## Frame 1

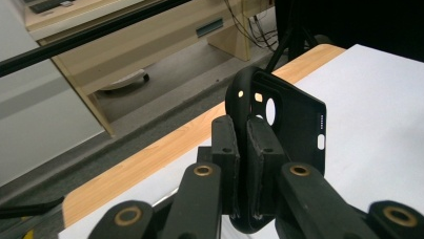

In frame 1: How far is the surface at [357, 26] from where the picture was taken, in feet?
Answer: 3.5 feet.
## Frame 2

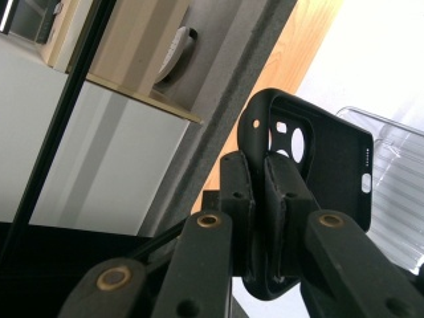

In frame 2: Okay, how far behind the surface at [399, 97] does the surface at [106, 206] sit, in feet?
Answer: 3.9 feet.
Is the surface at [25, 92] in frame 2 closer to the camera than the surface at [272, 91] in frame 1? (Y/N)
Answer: N.
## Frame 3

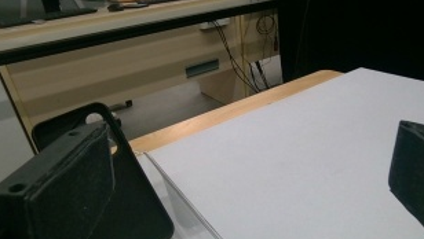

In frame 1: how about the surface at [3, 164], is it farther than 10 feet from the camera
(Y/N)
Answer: N.
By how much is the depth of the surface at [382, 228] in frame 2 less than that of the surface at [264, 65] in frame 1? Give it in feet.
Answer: 5.0 feet.
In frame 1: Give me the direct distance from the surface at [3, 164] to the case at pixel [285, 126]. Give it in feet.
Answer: 5.2 feet.
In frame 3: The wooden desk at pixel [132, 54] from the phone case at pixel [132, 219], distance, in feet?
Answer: 4.1 feet.
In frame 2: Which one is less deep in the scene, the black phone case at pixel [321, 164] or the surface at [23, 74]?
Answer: The black phone case at pixel [321, 164].
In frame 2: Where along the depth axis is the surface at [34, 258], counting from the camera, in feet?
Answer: 3.5 feet.
